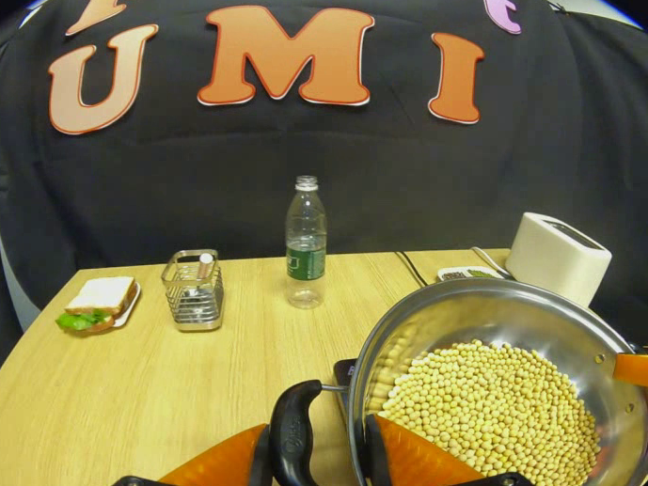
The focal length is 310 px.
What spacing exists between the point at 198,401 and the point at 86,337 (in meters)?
0.258

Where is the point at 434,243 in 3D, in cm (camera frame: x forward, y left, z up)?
(80.9, -31.3, 0.3)

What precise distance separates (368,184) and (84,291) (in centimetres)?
65.8

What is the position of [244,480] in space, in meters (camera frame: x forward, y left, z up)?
(0.071, 0.028, -0.093)

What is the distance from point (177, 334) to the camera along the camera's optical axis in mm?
398

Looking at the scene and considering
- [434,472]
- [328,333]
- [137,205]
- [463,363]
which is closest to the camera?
[434,472]

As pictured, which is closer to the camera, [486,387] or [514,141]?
[486,387]

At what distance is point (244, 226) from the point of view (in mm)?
698

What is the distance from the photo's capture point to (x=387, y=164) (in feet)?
2.266

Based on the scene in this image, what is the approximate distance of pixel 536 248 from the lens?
1.711ft

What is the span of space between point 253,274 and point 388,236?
0.376 meters

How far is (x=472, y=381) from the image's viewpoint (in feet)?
0.675

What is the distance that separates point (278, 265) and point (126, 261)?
17.50 inches

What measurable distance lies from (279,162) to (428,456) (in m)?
0.650

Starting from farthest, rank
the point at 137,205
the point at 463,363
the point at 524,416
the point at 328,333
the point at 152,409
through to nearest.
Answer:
the point at 137,205 → the point at 328,333 → the point at 152,409 → the point at 463,363 → the point at 524,416

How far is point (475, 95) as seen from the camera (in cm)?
63.9

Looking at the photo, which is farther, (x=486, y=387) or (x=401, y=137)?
(x=401, y=137)

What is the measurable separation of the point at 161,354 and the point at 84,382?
0.134 metres

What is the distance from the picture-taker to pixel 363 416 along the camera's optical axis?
0.126 m

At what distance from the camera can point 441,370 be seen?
0.709 ft

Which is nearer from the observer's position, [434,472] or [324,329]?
[434,472]

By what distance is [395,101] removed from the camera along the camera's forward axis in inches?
24.53

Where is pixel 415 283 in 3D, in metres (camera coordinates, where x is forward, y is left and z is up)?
(0.571, -0.181, -0.088)
